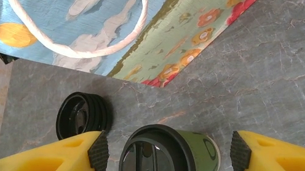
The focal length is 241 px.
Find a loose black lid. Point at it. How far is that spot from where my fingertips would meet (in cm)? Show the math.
Where the fingertips would meet: at (168, 141), depth: about 9.3 cm
Loose black lid: at (82, 116), depth: about 41.5 cm
Forward = object depth - fingertip depth = 41.5 - 9.3 = 32.2 cm
Right of the fingertips: about -14.8 cm
Down from the fingertips: about 7.9 cm
Straight-line distance = sqrt(forward^2 + right^2 + down^2) = sqrt(32.2^2 + (-14.8)^2 + 7.9^2) = 36.3 cm
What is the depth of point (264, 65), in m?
0.31
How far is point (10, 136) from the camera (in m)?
0.61
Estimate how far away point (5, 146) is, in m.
0.61
